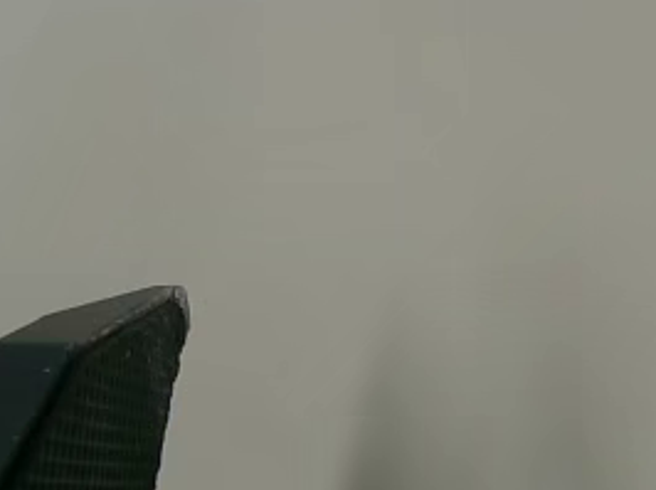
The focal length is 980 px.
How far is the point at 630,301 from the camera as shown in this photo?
0.485 ft

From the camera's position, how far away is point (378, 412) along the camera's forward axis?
14.7cm

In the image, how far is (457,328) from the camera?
0.153 metres

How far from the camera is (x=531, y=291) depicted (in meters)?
0.154

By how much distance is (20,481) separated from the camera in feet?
0.216

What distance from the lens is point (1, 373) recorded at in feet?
0.243

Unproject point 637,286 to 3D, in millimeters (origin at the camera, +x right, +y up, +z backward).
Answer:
(48, -6, -149)

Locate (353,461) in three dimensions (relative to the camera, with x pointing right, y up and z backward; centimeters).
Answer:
(0.4, -3.1, -14.3)

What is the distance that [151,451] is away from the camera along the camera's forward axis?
0.092m

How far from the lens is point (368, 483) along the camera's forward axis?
141 mm

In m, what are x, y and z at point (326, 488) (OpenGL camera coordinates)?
(0.000, -0.035, -0.142)

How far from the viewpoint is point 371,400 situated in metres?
0.149
